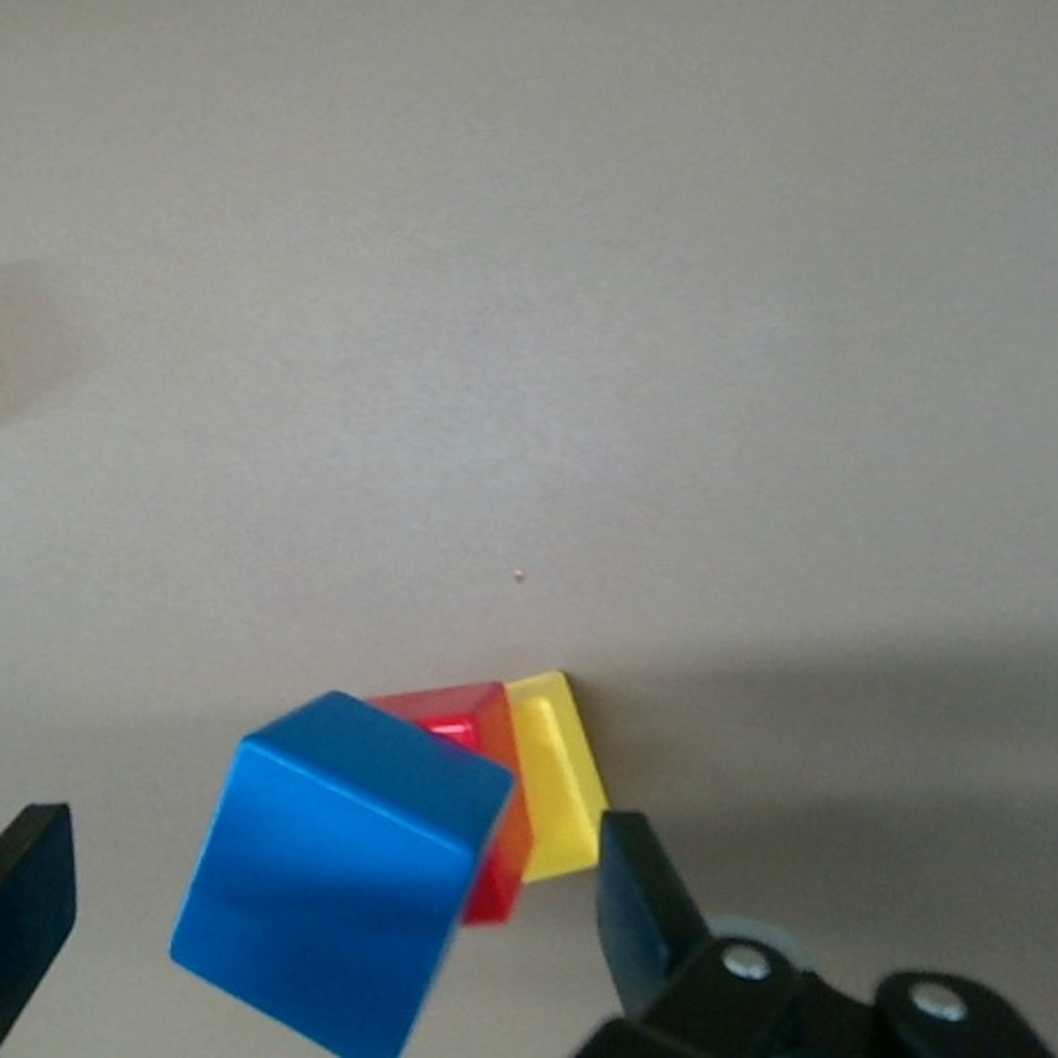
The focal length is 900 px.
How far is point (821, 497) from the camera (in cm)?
28.1
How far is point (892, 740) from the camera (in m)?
0.275
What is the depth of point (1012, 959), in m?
0.267
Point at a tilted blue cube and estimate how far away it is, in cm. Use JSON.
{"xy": [340, 902], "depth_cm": 16.5}
